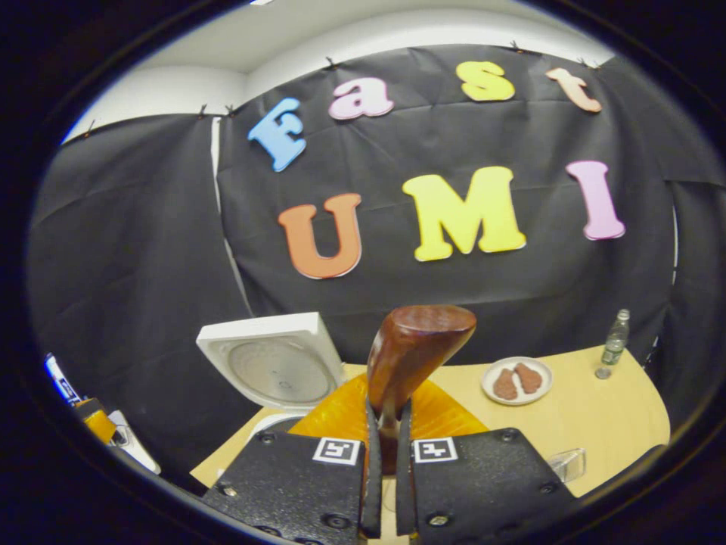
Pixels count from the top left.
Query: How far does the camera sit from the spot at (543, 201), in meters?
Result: around 0.583 m
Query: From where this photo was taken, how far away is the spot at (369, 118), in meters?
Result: around 0.722 m
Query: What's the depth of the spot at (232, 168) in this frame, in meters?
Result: around 0.849 m
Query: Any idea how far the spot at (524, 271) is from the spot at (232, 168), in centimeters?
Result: around 120.0 cm
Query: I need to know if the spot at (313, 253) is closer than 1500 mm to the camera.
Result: yep
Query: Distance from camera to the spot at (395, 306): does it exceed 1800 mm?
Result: nope
